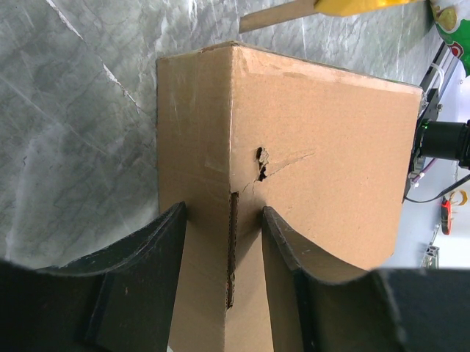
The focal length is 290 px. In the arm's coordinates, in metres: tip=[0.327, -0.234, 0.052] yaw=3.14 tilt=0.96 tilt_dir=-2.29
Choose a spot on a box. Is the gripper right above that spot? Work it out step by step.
Box: at (304, 138)
Where the gripper would land: (222, 211)
Offset right in the picture ≈ 0.045 m
Offset up in the picture ≈ 0.036 m
Picture right, in the arm's axes = (cos(yaw), sin(yaw)) = (cos(3.14), sin(3.14)) = (-1.000, 0.002)
Picture up, in the arm's axes = (-sin(yaw), cos(yaw)) = (-0.002, -1.000)
Move = offset right × picture right + offset up × picture up = 0.045 × (-1.000, 0.002) + 0.036 × (-0.002, -1.000) = (-0.045, -0.036) m
New position = tip + move = (0.327, -0.234) + (-0.045, -0.036) = (0.282, -0.270) m
Length of the move = √((-0.045)² + (-0.036)²) = 0.058 m
Lined up (within 0.02 m)? 0.058 ≥ 0.02, so no
